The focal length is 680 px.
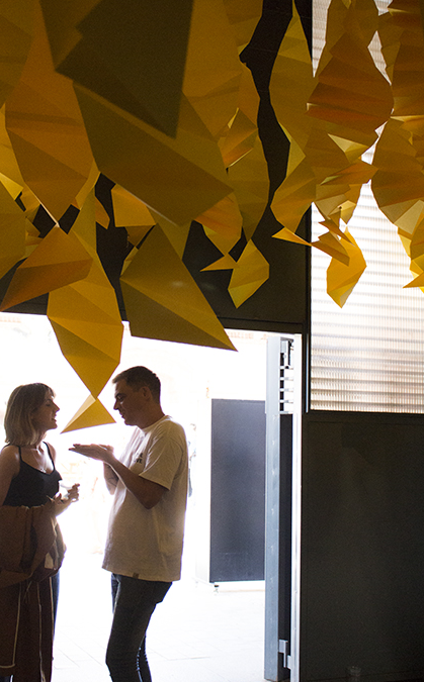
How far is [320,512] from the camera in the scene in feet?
11.6

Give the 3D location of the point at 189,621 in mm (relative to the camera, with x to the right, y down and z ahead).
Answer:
(-168, 2114, 5116)

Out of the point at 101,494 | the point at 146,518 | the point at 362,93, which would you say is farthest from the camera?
the point at 101,494

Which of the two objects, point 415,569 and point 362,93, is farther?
point 415,569

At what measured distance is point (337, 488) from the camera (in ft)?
11.7

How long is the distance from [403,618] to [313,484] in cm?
88

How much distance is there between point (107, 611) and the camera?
5.24 metres

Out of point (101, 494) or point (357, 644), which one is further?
point (101, 494)

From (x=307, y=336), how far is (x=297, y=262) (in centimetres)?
40

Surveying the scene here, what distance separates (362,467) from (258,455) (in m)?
3.53

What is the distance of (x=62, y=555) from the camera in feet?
9.03

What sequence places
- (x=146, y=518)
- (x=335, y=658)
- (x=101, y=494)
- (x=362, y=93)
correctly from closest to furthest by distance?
(x=362, y=93), (x=146, y=518), (x=335, y=658), (x=101, y=494)

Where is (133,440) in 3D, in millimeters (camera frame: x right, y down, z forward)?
(-333, 418, 2863)

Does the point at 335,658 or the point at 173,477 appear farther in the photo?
the point at 335,658

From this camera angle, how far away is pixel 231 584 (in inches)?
260

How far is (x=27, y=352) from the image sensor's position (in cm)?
707

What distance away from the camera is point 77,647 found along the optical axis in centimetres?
421

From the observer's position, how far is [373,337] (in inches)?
149

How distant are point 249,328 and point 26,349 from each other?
421 centimetres

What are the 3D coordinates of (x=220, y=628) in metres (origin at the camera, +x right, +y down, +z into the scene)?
(0.06, 2.07, 4.89)

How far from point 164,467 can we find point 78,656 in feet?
6.85

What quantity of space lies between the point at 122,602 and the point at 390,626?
1778 millimetres

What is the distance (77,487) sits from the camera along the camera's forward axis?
291cm
